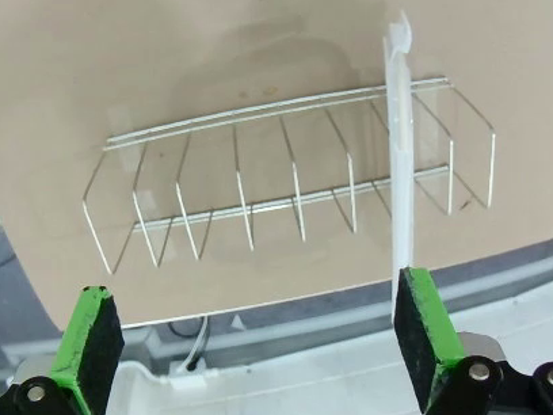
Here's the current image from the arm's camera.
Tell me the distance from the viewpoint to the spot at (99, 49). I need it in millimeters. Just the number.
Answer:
376
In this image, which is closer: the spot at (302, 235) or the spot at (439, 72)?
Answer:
spot at (439, 72)
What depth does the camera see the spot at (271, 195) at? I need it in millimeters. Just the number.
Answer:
446
